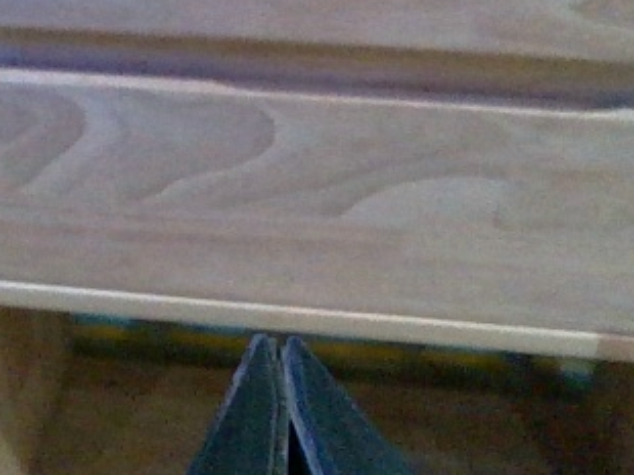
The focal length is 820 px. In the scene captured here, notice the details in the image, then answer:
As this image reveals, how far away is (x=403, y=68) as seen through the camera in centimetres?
40.3

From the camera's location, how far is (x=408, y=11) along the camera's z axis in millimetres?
373

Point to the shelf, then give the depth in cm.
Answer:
(369, 195), 44.3 cm

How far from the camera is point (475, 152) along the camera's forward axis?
0.43 m

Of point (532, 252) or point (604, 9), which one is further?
point (532, 252)

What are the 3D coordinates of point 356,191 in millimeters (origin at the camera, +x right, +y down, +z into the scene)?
(20, -25, 442)

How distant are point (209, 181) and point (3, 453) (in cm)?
44.0

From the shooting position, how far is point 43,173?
17.20 inches

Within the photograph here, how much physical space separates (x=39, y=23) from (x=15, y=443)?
53.2 cm

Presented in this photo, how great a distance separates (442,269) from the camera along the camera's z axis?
1.556 feet

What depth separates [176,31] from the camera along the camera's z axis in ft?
1.24

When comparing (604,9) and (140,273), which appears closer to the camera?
(604,9)

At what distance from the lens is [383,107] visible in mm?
410

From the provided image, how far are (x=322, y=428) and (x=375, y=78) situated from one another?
1.121ft

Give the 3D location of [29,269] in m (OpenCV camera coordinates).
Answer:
(-0.175, 0.020, 0.482)

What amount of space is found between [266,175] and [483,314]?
0.513ft

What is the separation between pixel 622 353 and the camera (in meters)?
0.51
